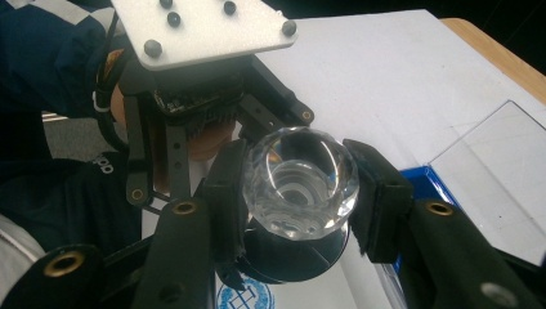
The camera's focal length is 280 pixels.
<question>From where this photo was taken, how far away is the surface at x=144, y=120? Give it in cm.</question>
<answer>14 cm</answer>
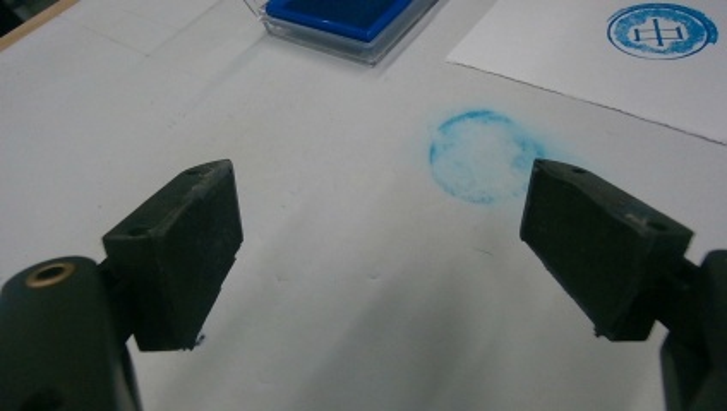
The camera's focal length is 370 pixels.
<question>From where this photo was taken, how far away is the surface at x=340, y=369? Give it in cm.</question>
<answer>12 cm</answer>
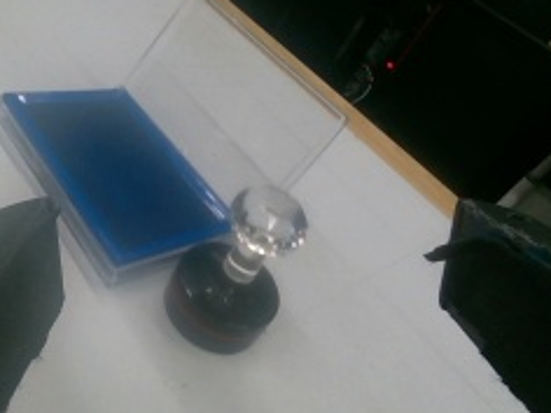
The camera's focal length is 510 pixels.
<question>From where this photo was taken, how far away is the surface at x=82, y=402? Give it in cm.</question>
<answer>19 cm</answer>
